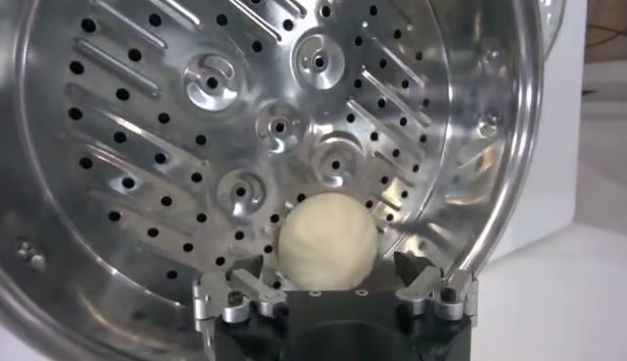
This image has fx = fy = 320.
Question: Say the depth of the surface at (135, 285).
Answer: Approximately 211 mm.

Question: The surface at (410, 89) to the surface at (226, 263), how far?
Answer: Approximately 192 mm.

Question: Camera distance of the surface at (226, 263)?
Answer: Approximately 246 mm.

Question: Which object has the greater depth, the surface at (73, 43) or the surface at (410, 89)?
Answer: The surface at (410, 89).

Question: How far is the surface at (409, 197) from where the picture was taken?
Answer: Approximately 265 mm.

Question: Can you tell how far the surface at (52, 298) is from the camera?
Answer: Approximately 151 mm.

